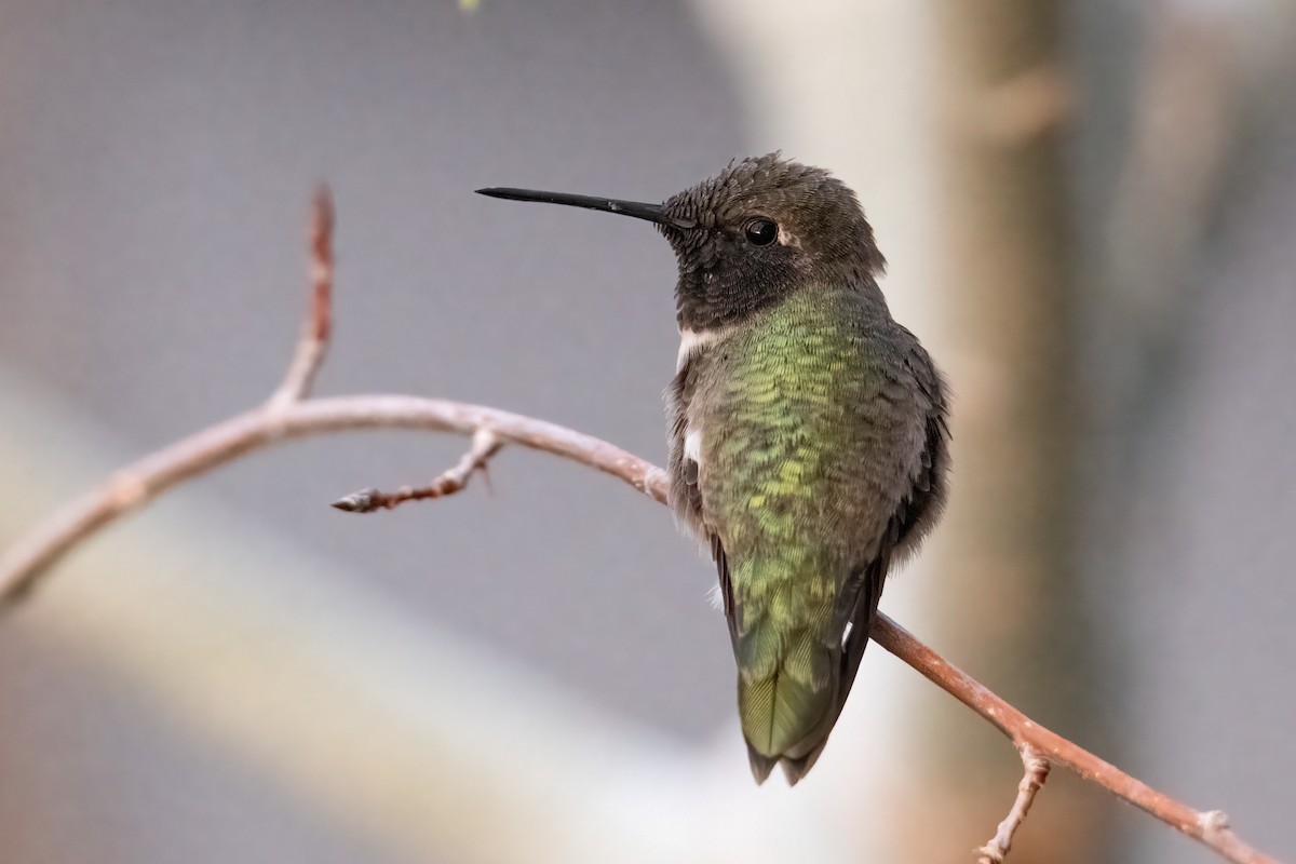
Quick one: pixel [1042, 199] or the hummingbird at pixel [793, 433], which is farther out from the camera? pixel [1042, 199]
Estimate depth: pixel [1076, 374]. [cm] 26.4 centimetres
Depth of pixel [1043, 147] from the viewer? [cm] 23.8 centimetres
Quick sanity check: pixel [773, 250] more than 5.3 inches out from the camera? yes
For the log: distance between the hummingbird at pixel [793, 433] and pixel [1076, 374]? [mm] 86 millimetres
